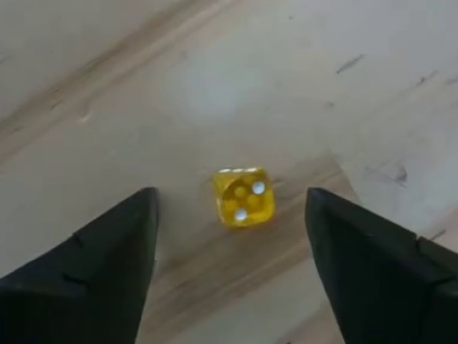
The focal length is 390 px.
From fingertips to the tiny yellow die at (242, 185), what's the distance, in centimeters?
0.6 cm
